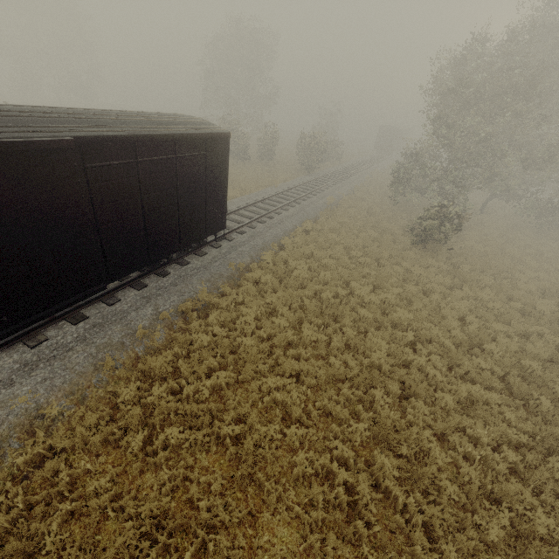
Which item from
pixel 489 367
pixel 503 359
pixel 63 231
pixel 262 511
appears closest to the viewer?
pixel 262 511

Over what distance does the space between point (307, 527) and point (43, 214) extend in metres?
7.91

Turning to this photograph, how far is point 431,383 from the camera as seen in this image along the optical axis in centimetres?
855

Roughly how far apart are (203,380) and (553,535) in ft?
26.1

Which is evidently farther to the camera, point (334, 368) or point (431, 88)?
point (431, 88)

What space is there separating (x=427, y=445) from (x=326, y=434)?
2404 millimetres

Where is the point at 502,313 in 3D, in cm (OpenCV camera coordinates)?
(992, 150, 1243)

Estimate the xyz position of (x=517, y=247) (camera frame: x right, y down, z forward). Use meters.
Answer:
(17.36, -2.33, 20.39)

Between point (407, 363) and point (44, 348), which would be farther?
point (407, 363)

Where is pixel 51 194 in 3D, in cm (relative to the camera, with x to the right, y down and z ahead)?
(-461, -172, 564)

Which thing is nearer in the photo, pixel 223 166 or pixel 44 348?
pixel 44 348

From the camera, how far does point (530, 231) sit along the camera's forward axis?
23.7 m

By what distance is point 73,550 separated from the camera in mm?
4422

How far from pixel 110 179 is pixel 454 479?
10.7 meters

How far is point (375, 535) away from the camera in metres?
5.36

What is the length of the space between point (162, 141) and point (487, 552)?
1169 centimetres

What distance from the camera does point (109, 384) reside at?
6969 millimetres

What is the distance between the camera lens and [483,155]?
18938mm

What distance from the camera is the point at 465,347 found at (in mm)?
9859

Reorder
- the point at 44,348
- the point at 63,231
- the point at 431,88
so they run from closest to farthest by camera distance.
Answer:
1. the point at 63,231
2. the point at 44,348
3. the point at 431,88

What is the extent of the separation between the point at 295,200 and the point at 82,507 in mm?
18698

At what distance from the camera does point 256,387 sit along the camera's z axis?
7414 millimetres

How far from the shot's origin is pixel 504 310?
12.3 m
